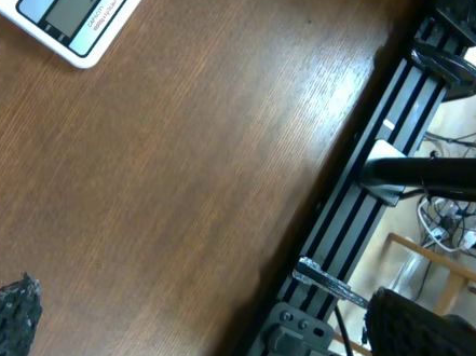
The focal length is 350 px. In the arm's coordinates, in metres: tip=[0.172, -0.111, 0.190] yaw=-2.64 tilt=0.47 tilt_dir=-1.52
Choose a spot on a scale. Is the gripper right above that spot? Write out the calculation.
Scale: pixel (72, 16)
Going straight down, the gripper lands at: (154, 210)
Error right in the image ≈ -0.062 m
Error up in the image ≈ 0.146 m
Image right, in the arm's axes = (cos(yaw), sin(yaw)) = (cos(-2.64), sin(-2.64)) = (-0.877, -0.481)
Image up, in the arm's axes = (-sin(yaw), cos(yaw)) = (0.481, -0.877)
Move = error right × image right + error up × image up = -0.062 × (-0.877, -0.481) + 0.146 × (0.481, -0.877) = (0.125, -0.098) m
New position = tip + move = (0.172, -0.111) + (0.125, -0.098) = (0.297, -0.209) m
Length of the move = √(0.125² + (-0.098)²) = 0.159 m
Lined up (within 0.02 m)? 0.159 ≥ 0.02, so no
